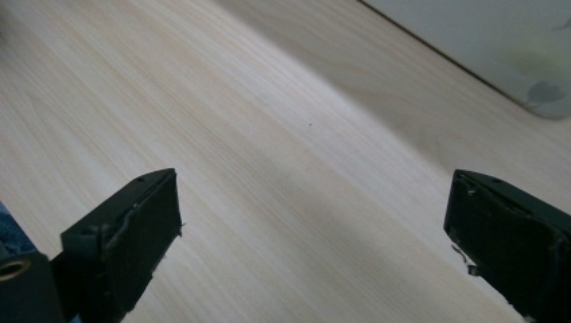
Operator: What's the as-the-crow-flies distance from the box located at (512, 46) to the surface at (230, 47), in centimeters?
Robot: Looks like 20.2 cm.
Operator: What is the distance between the camera and the box located at (512, 46), in centimeters?
Robot: It's 18.4 cm away.
Operator: Guess how far the surface at (404, 170) is from the lens. In centimeters, please.
Robot: About 21.0 cm.
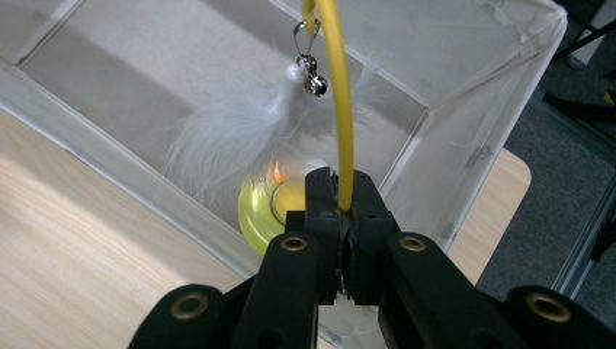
Operator: What's the as-the-crow-flies distance from the surface at (522, 281) to the surface at (265, 38), in centimeters?
Robot: Looks like 113.3 cm.
Operator: What is the distance between the camera and the surface at (61, 45), in centimeters?
Robot: It's 38.7 cm away.
Operator: Guess how far the surface at (265, 38) is from the lens. In centimeters, please.
Robot: About 40.8 cm.
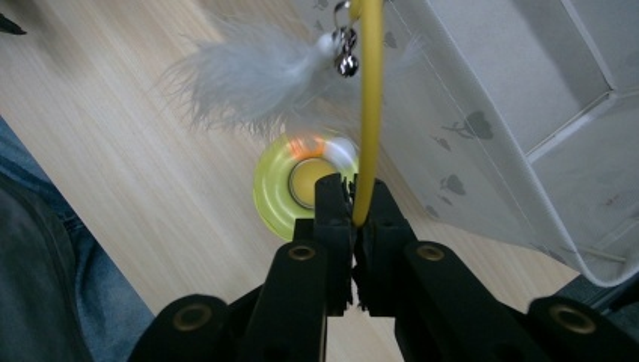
Operator: What's the as-the-crow-flies distance from the surface at (83, 26) to the surface at (486, 83), in centimeters?
Robot: Looks like 44.6 cm.
Operator: What is the distance between the camera and the surface at (433, 79), in centimeters?
Robot: It's 20.1 cm away.
Operator: Guess how far the surface at (486, 83) is from the lens. In centimeters, please.
Robot: About 37.6 cm.
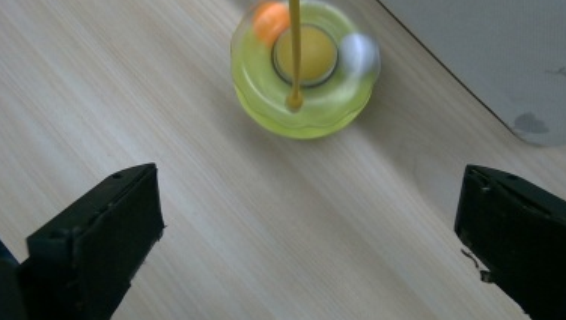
Operator: What's the as-the-crow-flies distance from the toy located at (303, 66) to the surface at (392, 132), in centimeters?
Robot: Looks like 9.2 cm.
Operator: What is the distance between the camera and the bin located at (503, 44), in centimeters?
Robot: It's 17.8 cm away.
Operator: Guess how far the toy located at (303, 66) is from the lens. In centimeters, please.
Robot: About 17.6 cm.
